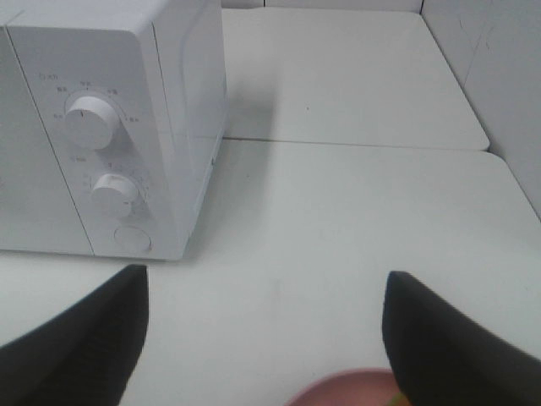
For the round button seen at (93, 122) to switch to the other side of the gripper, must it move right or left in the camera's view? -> right
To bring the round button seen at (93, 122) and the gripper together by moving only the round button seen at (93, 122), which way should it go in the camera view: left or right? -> right
